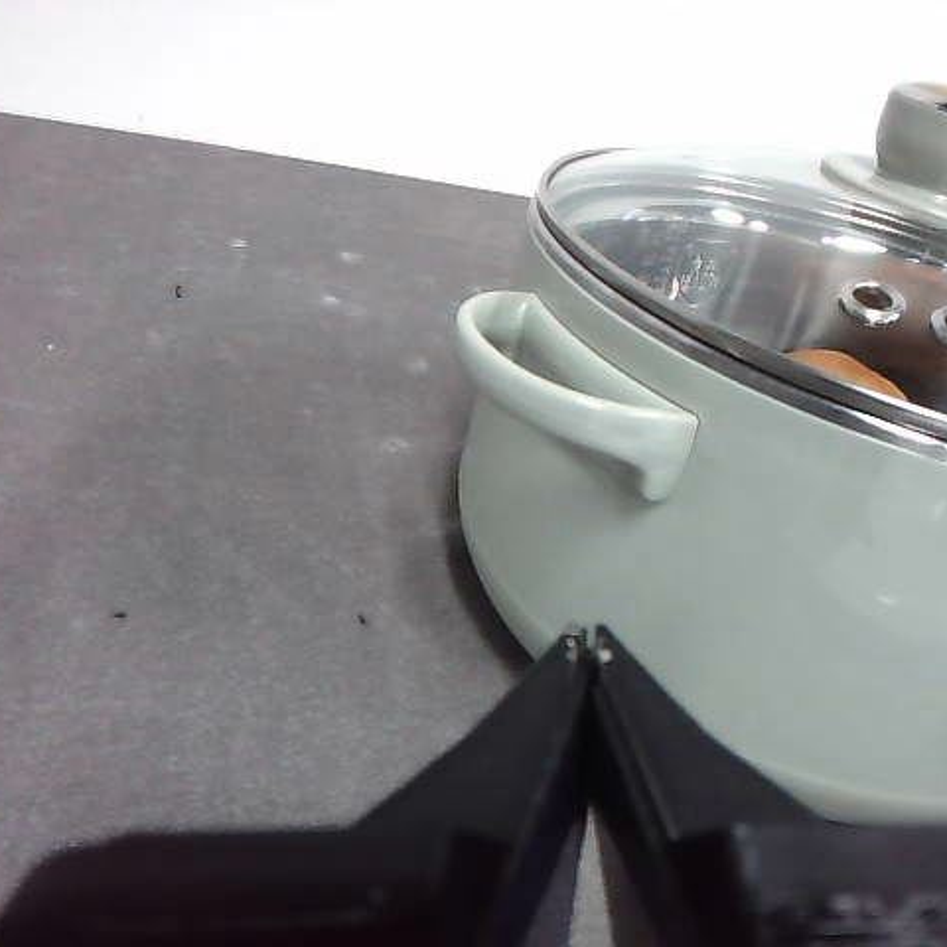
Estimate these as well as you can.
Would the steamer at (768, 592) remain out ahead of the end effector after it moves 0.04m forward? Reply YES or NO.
YES
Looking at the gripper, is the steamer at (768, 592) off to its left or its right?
Right
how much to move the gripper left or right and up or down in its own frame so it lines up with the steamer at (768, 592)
0.046m to the right; 0.037m down
